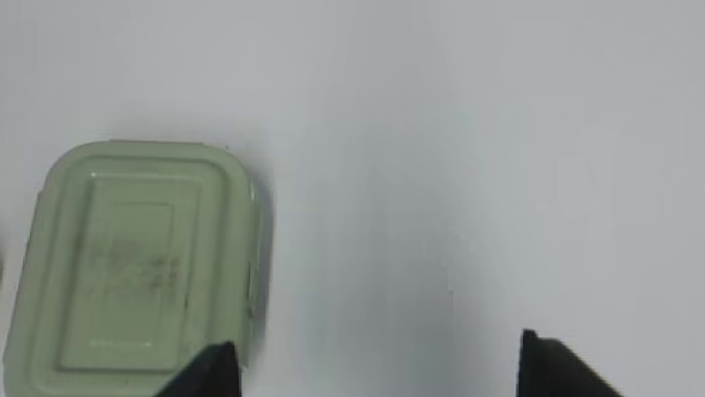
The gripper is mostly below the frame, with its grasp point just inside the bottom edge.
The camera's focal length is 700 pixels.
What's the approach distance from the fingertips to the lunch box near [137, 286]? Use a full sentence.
The remaining forward travel before the fingers are even with the lunch box near [137, 286] is 18.4 centimeters.
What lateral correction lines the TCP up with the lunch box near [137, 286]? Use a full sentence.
The lateral shift required before the jaws line up with the lunch box near [137, 286] is 10.8 centimeters left.
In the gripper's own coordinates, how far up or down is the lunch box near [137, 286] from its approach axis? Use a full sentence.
The up/down offset of the lunch box near [137, 286] from the tool axis, in the gripper's frame, is 7.5 centimeters down.
